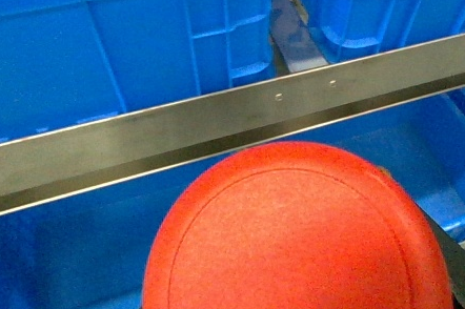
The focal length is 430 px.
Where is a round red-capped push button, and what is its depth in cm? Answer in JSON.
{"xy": [296, 253], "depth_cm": 6.3}
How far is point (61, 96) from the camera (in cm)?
32.5
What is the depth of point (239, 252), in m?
0.06
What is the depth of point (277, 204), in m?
0.07
